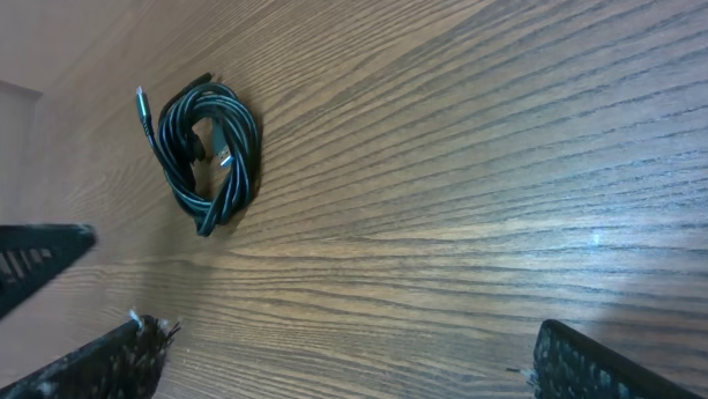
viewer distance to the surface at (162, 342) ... 0.09 m
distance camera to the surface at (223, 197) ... 0.29 m
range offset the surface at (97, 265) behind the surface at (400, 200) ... 0.26 m
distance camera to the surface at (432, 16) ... 0.22 m
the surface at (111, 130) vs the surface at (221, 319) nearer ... the surface at (221, 319)
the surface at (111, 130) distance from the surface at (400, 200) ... 0.48 m
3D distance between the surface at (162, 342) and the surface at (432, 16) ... 0.22 m
